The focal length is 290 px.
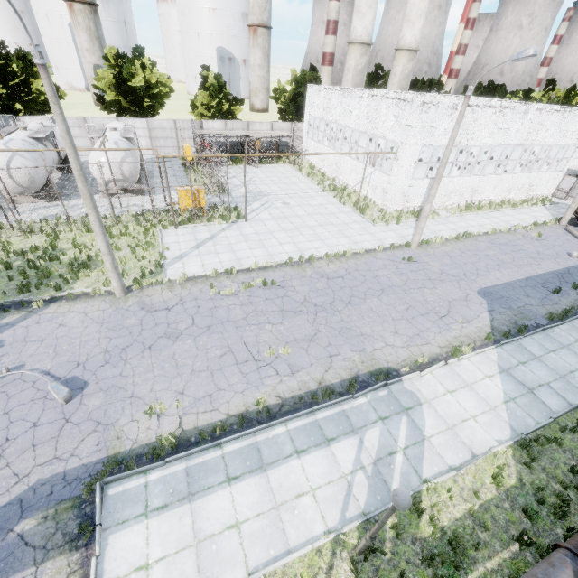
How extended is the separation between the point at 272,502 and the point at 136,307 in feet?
31.6

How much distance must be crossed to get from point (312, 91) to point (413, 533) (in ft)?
123

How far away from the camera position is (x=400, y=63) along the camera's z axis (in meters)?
36.3

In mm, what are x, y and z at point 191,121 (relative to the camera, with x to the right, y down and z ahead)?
(-11275, -19456, 33562)

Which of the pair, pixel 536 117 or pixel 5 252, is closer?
pixel 5 252

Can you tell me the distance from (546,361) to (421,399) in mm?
6389

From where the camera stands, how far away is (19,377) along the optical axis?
9750 millimetres

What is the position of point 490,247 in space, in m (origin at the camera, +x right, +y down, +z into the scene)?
(14.15, -2.88, 20.27)

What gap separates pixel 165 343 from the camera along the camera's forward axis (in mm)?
11375

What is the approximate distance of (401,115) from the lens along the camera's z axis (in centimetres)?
2125

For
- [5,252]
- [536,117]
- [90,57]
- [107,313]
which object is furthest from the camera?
[90,57]

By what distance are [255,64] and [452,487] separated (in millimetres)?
87190

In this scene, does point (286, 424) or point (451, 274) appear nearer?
point (286, 424)

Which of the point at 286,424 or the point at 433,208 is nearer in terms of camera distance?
the point at 286,424

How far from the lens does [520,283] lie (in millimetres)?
16781

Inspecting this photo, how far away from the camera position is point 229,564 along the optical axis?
644 cm

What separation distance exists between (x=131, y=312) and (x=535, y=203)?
3598cm

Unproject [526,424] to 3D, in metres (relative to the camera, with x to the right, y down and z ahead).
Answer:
(7.96, 4.51, 9.66)

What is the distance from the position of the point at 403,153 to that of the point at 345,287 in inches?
521

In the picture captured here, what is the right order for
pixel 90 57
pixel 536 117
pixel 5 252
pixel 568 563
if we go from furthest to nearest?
pixel 90 57 > pixel 536 117 > pixel 5 252 > pixel 568 563

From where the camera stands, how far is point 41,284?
44.8ft

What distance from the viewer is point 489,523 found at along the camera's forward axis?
738 cm

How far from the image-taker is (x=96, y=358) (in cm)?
1057
